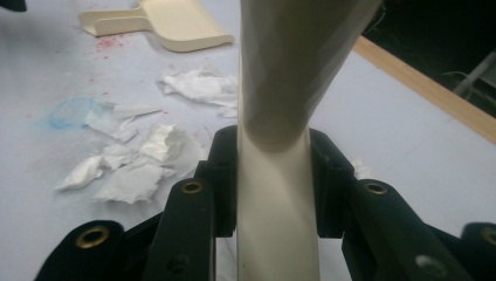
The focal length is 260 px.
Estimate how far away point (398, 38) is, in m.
1.63
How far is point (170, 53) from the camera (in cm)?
33.6
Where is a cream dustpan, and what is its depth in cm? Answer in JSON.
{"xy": [178, 20], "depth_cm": 39.3}
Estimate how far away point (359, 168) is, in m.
0.26
